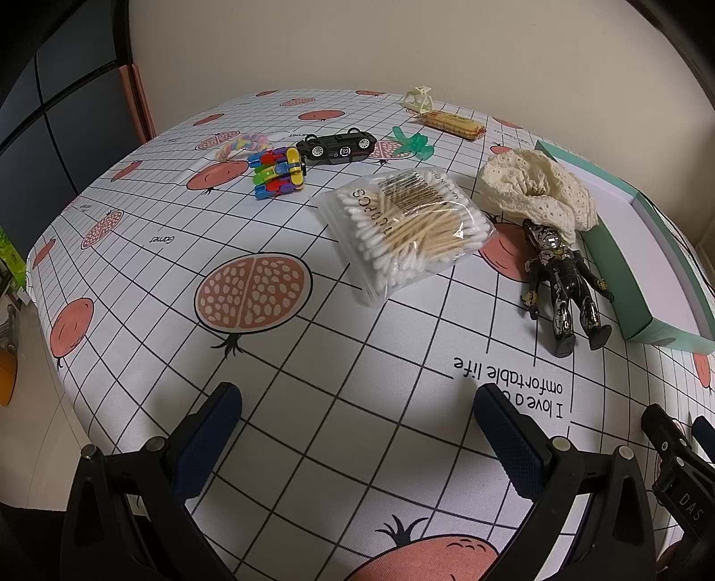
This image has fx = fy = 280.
camera range gap the spot at pixel x=519, y=131 over the spot at pixel x=231, y=505: 28 cm
camera range gap the spot at pixel x=193, y=102 over the spot at pixel x=311, y=467: 62 cm
farther from camera (the spot at pixel x=465, y=392 vs the spot at pixel x=214, y=138): the spot at pixel x=214, y=138
the spot at pixel x=275, y=355 distance to camera: 13 cm
estimated 3D distance, the spot at pixel x=519, y=131 to the spot at pixel x=231, y=505: 61 cm
